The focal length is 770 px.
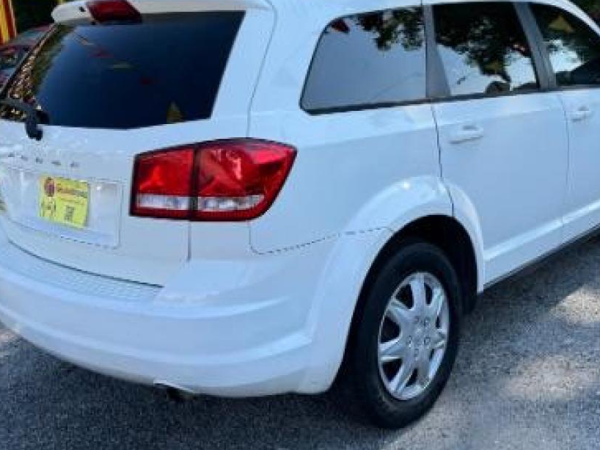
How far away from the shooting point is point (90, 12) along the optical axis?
3.06 meters

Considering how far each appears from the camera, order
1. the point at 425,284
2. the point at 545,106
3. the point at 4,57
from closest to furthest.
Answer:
1. the point at 425,284
2. the point at 545,106
3. the point at 4,57

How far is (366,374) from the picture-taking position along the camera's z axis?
2911 mm

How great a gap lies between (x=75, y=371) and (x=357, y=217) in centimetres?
184

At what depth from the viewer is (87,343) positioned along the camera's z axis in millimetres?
2743

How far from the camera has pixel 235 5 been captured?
106 inches

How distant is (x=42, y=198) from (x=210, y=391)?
3.43ft

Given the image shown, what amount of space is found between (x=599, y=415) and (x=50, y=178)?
7.81 ft

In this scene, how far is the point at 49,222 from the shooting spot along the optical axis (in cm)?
297

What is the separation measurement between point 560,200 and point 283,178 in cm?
205

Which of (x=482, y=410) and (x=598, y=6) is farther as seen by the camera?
(x=598, y=6)

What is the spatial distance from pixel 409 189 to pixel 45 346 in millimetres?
1497

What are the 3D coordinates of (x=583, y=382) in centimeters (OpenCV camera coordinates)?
(127, 70, 344)

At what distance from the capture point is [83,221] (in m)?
2.79

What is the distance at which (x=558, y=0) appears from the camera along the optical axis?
4226 mm

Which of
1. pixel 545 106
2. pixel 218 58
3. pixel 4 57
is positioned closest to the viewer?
pixel 218 58

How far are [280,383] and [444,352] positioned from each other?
95cm

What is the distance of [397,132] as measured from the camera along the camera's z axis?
115 inches

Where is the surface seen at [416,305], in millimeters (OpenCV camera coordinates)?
(470, 321, 3110)

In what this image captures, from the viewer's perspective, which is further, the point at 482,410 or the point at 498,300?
the point at 498,300

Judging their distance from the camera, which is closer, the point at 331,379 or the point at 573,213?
the point at 331,379

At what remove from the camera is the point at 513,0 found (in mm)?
3794

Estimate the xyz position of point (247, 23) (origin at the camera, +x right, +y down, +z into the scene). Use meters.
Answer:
(-0.18, -0.70, 2.64)
